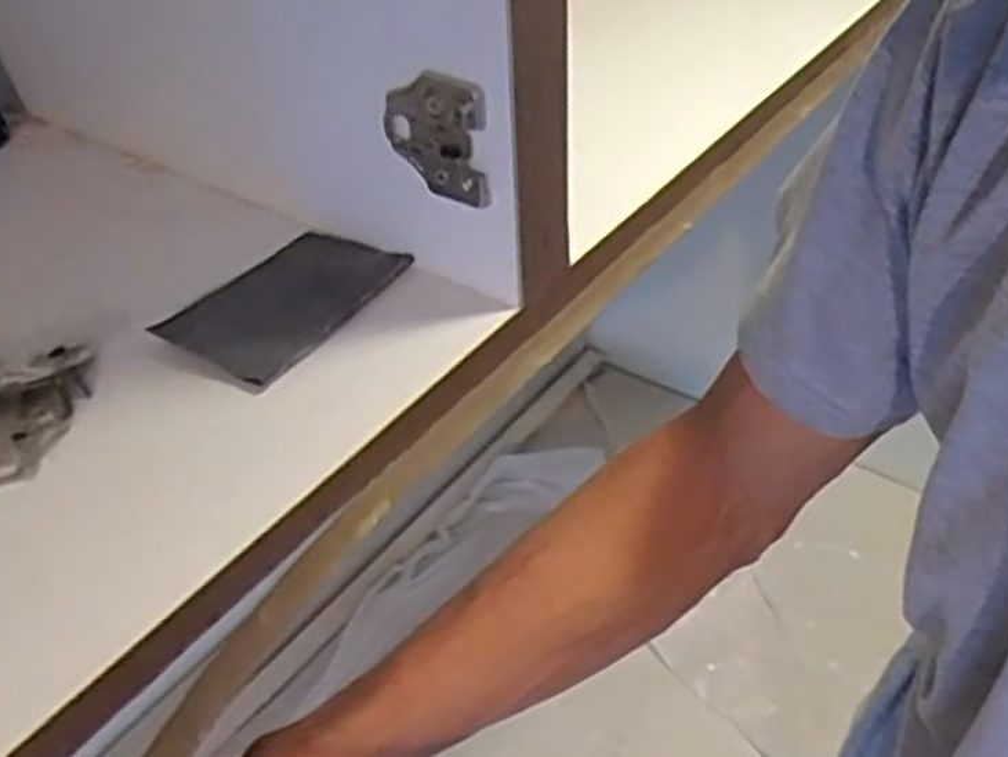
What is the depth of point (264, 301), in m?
0.431
